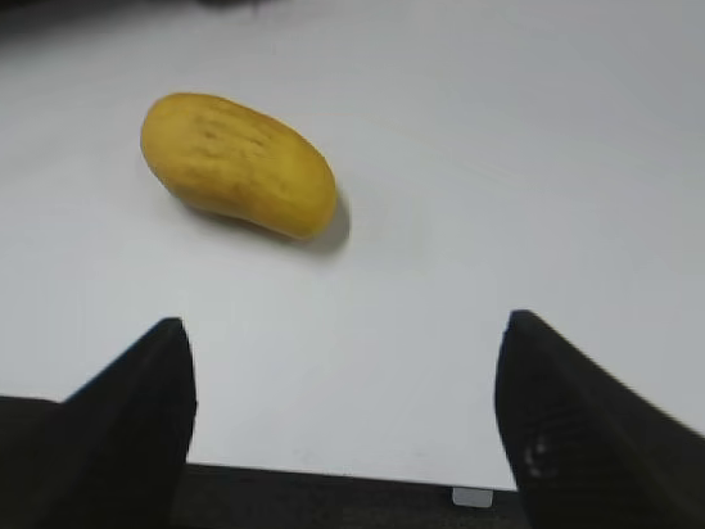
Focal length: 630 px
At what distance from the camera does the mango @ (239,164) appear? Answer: 31.4 centimetres
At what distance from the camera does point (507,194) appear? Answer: 35.8 centimetres
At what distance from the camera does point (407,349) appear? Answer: 32.7 centimetres
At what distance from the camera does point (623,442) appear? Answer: 7.8 centimetres
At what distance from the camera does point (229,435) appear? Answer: 31.2 centimetres
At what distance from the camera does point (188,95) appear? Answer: 33.0 centimetres
